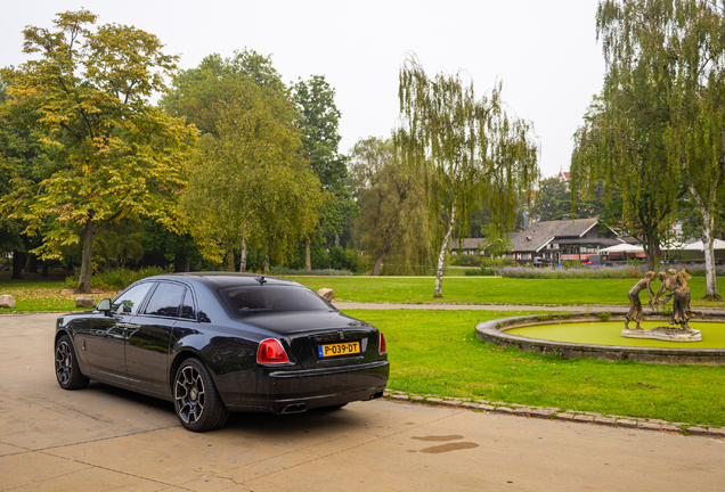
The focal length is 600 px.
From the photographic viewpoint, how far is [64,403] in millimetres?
7156

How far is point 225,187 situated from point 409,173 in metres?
9.53

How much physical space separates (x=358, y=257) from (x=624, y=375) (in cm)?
5220

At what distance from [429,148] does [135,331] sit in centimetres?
2030

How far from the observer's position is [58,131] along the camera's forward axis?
33.7 meters

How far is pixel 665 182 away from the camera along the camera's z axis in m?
23.5

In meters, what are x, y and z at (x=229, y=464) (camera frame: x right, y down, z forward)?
(-1.09, 1.79, 4.93)

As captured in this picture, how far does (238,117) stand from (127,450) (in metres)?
28.9

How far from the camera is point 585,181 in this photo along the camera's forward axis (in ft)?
81.7

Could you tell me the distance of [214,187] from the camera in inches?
1171

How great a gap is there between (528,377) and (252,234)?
2319cm

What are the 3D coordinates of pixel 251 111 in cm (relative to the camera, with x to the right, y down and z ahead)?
(-607, -737, 3281)

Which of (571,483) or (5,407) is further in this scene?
(5,407)

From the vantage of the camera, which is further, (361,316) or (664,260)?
(664,260)

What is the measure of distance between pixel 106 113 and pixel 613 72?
2516 centimetres

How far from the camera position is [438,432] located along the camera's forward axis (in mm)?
5922

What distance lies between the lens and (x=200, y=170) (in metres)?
30.7

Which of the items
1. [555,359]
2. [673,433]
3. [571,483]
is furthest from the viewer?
[555,359]

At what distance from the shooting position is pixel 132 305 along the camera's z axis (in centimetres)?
724

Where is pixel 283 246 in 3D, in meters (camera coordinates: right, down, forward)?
(-4.16, 0.03, 31.53)

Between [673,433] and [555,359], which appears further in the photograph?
[555,359]

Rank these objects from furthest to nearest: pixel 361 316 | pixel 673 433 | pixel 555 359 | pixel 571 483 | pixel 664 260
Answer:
pixel 664 260
pixel 361 316
pixel 555 359
pixel 673 433
pixel 571 483

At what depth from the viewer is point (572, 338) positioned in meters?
12.1
